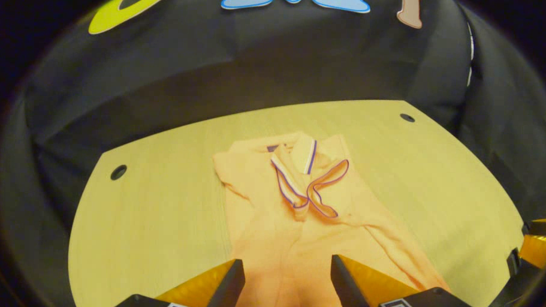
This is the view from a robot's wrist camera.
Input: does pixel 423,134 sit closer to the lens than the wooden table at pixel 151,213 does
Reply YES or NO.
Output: NO
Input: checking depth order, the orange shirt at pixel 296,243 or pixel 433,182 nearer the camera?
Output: orange shirt at pixel 296,243
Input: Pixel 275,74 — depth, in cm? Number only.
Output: 49.5
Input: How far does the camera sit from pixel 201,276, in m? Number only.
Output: 0.092
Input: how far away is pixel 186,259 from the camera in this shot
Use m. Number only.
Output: 0.216
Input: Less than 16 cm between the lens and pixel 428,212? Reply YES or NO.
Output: NO
